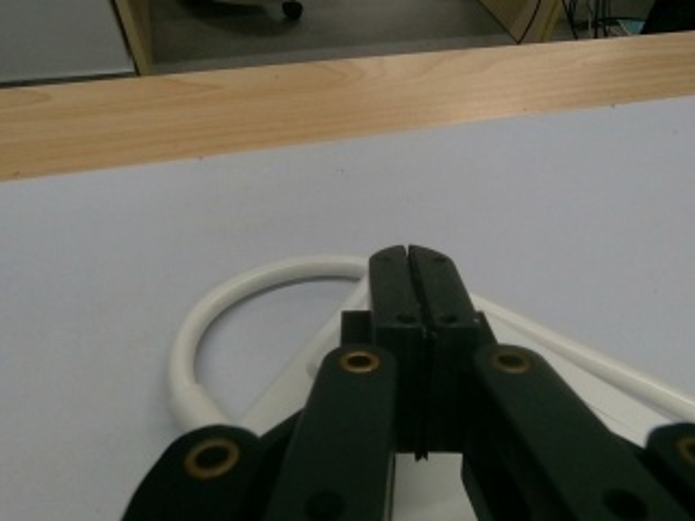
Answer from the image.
Range to point (142, 153) (centimetres)?
Answer: 22.4 cm
is point (498, 302) nearer to camera compared to point (370, 64)
Reply YES or NO.
Answer: YES
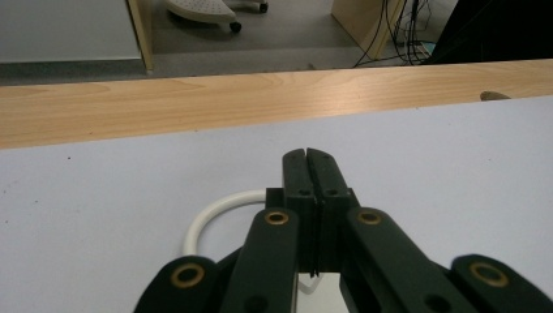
Range to point (106, 34) (centimetres)?
Answer: 112.1 cm
is point (227, 243) nearer to camera compared to point (468, 64)
Reply YES or NO.
Answer: YES
